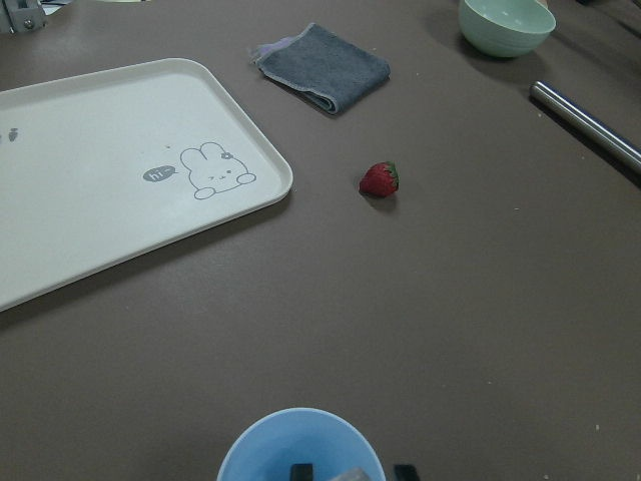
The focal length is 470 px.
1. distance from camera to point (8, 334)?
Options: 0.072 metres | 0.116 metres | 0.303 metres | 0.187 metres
0.303 metres
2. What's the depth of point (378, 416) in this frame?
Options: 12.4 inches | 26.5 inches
12.4 inches
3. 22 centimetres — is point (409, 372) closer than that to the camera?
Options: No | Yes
No
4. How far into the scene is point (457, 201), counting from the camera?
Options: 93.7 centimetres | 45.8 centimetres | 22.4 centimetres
45.8 centimetres
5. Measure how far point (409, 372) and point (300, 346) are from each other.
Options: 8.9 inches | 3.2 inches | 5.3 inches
3.2 inches
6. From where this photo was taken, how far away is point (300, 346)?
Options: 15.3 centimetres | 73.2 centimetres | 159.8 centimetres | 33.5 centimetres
33.5 centimetres
